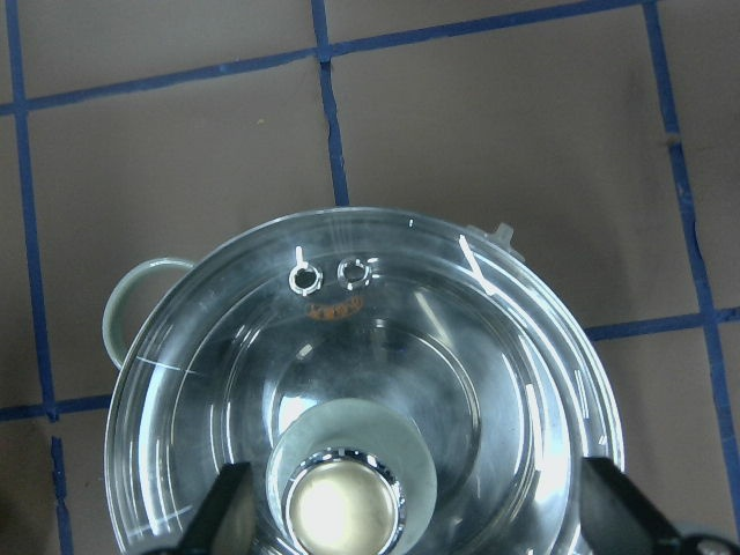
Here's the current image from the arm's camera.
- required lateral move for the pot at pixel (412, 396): right
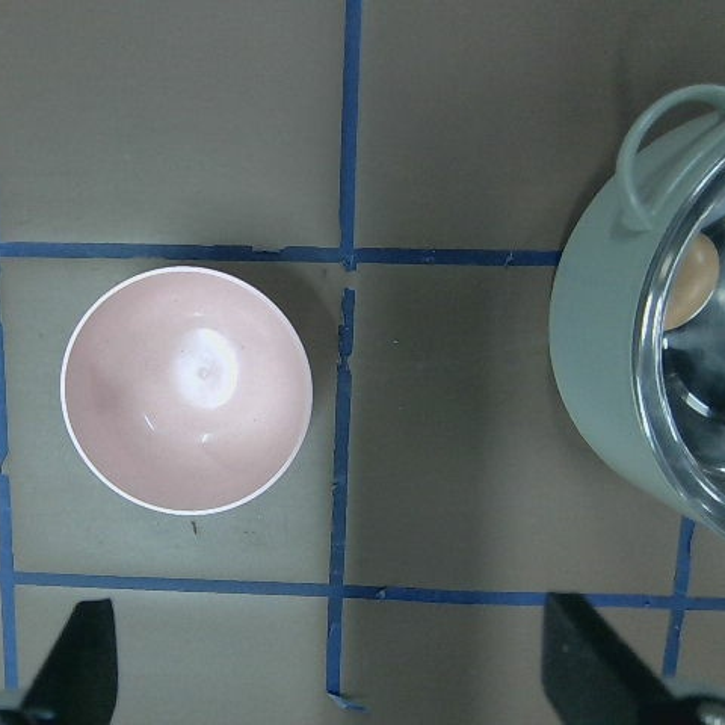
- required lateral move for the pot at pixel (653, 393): right
